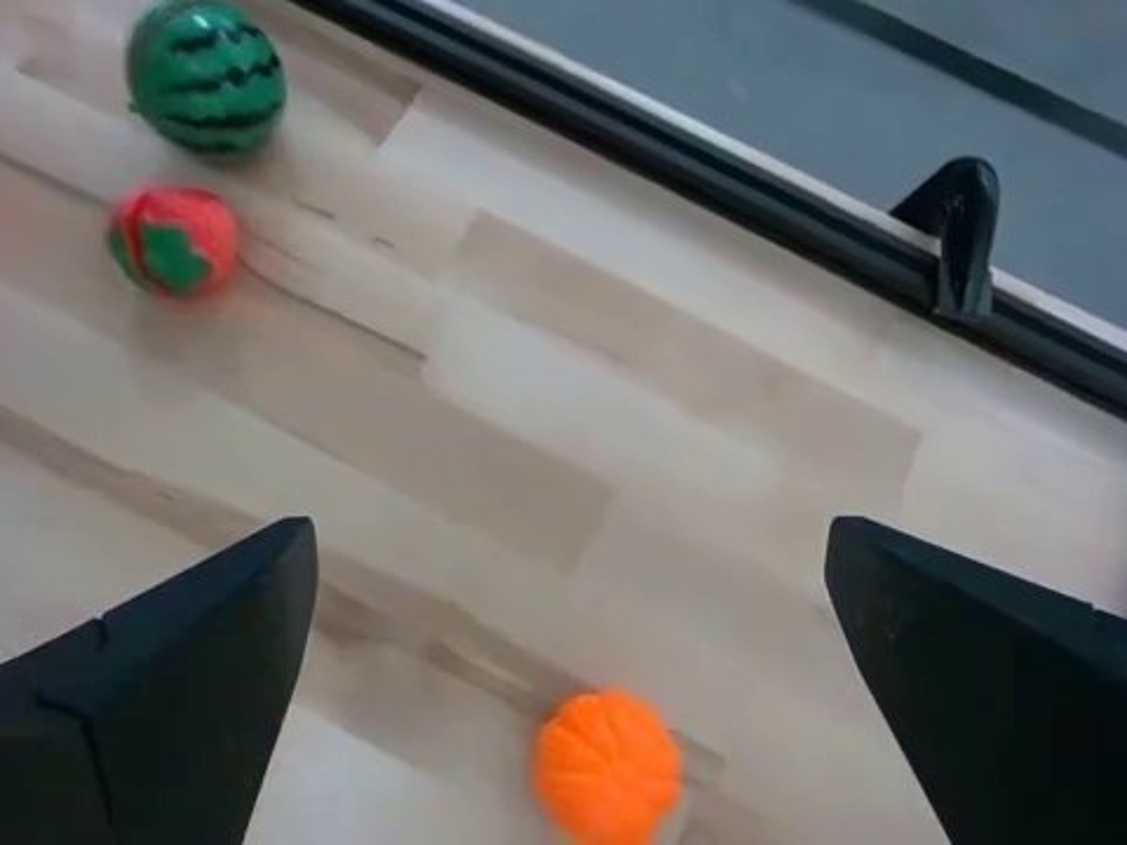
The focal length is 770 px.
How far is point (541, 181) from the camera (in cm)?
35.6
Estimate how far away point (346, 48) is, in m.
0.366
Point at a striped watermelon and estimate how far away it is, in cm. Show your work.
Pixel: (205, 73)
Edges: (127, 77), (282, 77)
Size in pixels = 282 - 127 = 155 px
Real size: about 5.9 cm
Distance = focal length * real size / size in pixels = 770 * 5.9 / 155 = 29.3 cm
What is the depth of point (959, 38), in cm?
153.1
